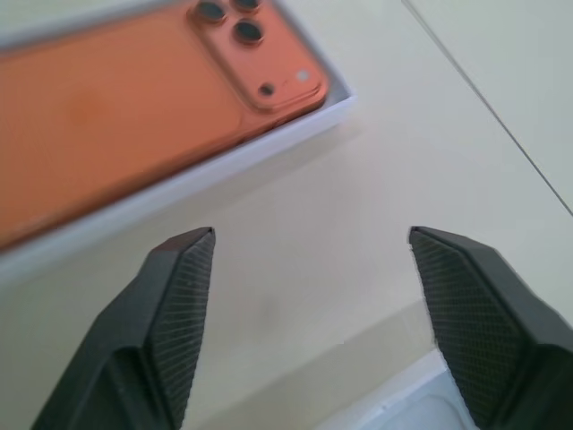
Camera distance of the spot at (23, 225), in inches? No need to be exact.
5 in.

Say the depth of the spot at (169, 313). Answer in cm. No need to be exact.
7 cm.

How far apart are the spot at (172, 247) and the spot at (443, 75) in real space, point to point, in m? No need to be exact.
0.22 m.

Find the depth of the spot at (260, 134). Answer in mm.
163 mm.

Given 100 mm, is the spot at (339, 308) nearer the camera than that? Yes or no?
No.

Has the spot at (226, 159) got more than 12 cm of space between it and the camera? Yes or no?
Yes.

